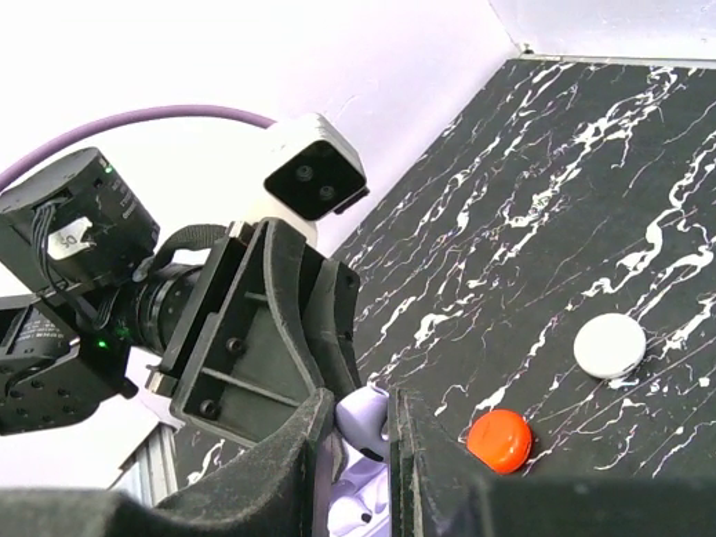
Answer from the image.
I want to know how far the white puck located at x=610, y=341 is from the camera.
About 15 inches.
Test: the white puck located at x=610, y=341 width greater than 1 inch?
Yes
